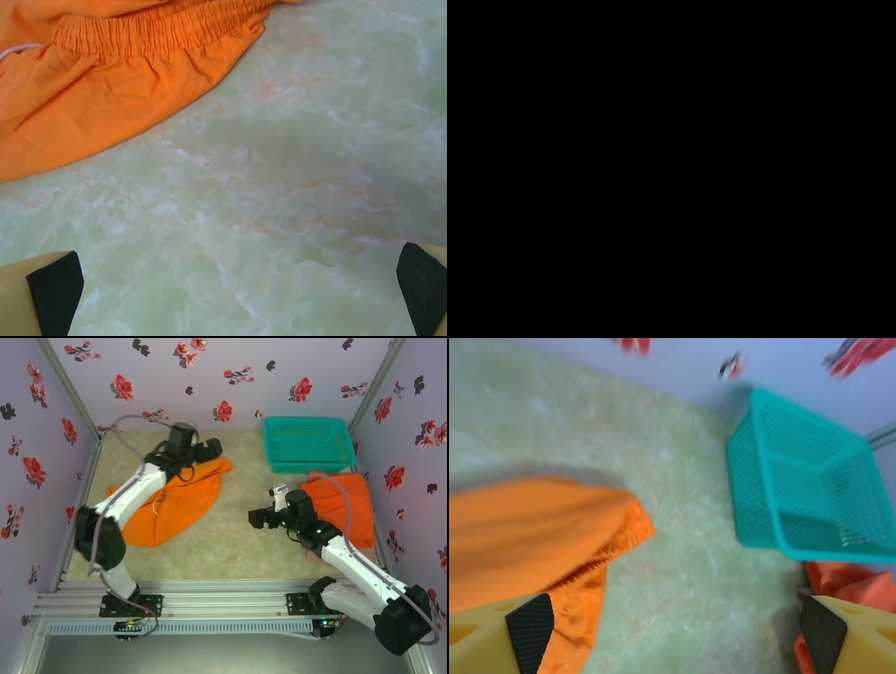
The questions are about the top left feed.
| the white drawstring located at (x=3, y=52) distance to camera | 37 cm. |
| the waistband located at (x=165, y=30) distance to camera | 35 cm. |
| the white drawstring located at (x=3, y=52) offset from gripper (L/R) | Left by 27 cm. |
